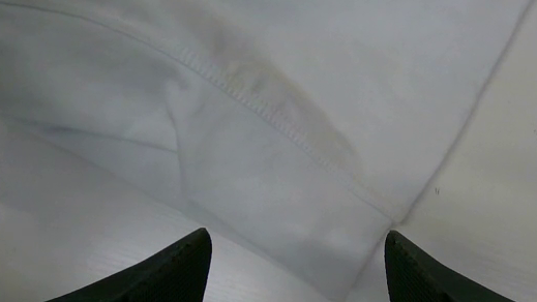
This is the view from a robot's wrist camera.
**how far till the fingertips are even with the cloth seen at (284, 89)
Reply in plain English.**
For the fingertips to be even with the cloth, the arm must advance 13cm.

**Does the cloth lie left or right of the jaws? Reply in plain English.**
In the photo, the cloth is found to the left of the gripper.

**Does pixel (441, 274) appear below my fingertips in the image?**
Yes.

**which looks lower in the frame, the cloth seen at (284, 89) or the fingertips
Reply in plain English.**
The fingertips are lower in the frame.

